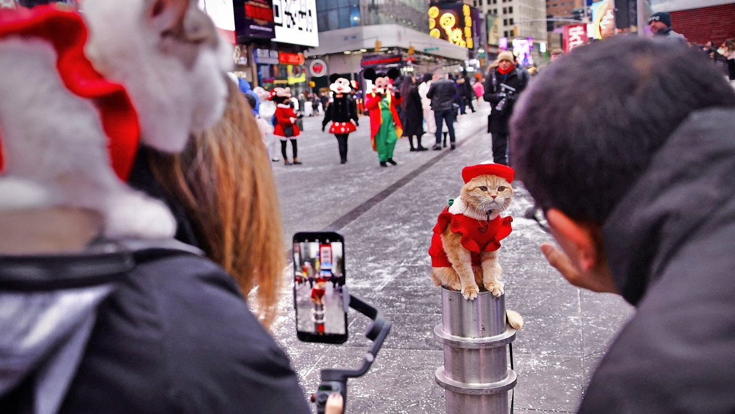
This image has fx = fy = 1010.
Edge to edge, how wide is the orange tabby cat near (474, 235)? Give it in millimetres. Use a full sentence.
Measured across, the orange tabby cat near (474, 235) comes to 156 mm.
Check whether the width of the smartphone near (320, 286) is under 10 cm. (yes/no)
Yes.
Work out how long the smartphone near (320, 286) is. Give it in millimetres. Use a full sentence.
The physical length of the smartphone near (320, 286) comes to roughly 156 mm.
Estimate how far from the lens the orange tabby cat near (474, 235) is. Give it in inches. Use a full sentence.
Measured from the camera, the orange tabby cat near (474, 235) is 85.6 in away.
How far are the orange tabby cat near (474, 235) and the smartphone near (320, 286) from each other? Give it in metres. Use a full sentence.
The orange tabby cat near (474, 235) and the smartphone near (320, 286) sit about 0.809 m from each other.
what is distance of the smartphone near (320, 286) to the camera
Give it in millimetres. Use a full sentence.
The smartphone near (320, 286) appears at a camera distance of 1425 mm.
